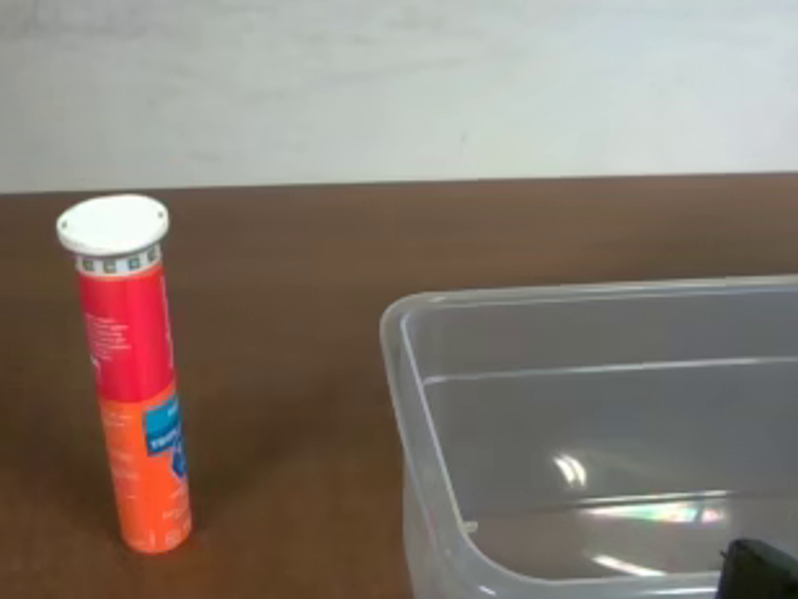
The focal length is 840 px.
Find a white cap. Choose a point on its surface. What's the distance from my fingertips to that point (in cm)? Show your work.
Where the fingertips would meet: pixel (306, 590), depth ≈ 9.5 cm
White cap: pixel (114, 225), depth ≈ 26.3 cm
Forward = object depth - fingertip depth = 26.3 - 9.5 = 16.8 cm
Right of the fingertips ≈ -6.2 cm
Down from the fingertips ≈ -5.5 cm
Total distance = sqrt(forward^2 + right^2 + down^2) = sqrt(16.8^2 + (-6.2)^2 + (-5.5)^2) = 18.7 cm
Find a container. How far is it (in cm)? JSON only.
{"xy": [641, 422], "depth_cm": 32.3}
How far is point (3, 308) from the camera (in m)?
0.48
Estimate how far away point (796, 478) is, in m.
0.34
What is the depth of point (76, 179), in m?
0.63
